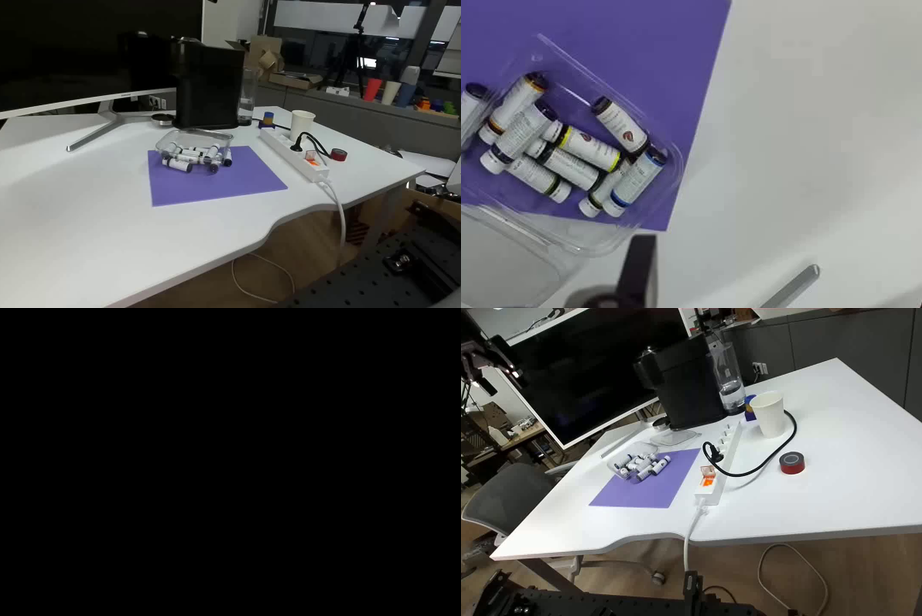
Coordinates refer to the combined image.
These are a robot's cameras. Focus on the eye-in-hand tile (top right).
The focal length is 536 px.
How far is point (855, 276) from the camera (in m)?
0.701
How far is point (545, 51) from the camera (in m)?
0.483
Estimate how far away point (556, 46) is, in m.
0.482
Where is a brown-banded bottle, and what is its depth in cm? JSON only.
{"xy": [620, 125], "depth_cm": 50.5}
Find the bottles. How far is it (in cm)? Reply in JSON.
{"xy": [585, 148], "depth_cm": 51.1}
